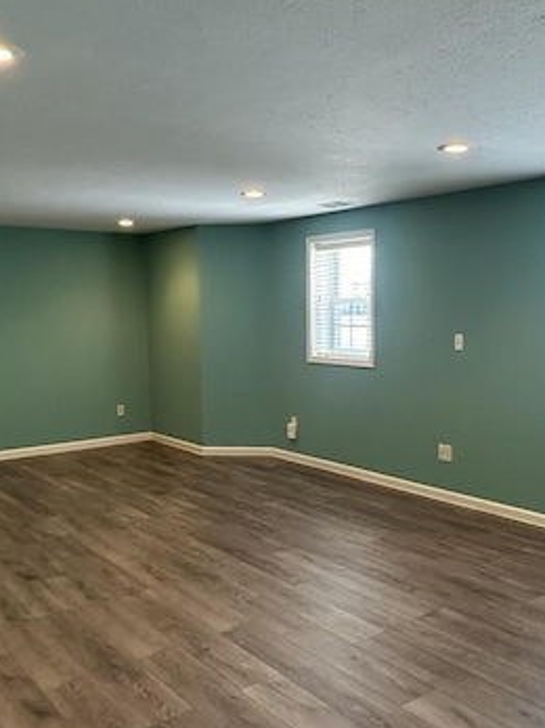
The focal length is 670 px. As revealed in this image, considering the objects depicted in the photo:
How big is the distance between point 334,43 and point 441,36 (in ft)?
1.11

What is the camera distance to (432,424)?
209 inches

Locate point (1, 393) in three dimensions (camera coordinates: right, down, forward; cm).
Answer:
(-268, 33, 693)

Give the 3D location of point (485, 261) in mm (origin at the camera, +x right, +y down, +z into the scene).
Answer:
(1587, -734, 4900)

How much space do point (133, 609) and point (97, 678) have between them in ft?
2.23

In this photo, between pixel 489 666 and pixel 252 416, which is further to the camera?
pixel 252 416

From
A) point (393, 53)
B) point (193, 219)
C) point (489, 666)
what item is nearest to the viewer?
point (393, 53)

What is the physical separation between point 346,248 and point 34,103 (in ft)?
12.0

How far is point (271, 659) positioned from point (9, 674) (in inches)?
43.2

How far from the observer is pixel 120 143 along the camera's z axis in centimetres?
352

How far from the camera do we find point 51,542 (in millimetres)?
4524

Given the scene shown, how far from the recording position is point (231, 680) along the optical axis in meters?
2.70

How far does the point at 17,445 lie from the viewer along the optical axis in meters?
7.02

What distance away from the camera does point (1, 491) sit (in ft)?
19.0

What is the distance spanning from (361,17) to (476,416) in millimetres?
3520

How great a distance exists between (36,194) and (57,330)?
2427mm

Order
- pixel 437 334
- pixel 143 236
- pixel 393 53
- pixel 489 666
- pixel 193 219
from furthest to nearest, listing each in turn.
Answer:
1. pixel 143 236
2. pixel 193 219
3. pixel 437 334
4. pixel 489 666
5. pixel 393 53

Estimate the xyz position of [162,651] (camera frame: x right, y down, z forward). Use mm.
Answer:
(-480, 1299, 2977)

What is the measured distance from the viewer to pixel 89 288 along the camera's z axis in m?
7.36

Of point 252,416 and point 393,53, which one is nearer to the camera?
point 393,53

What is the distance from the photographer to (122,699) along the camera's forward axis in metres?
2.61

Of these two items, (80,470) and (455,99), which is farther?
(80,470)

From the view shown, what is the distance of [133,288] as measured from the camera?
7.61 meters
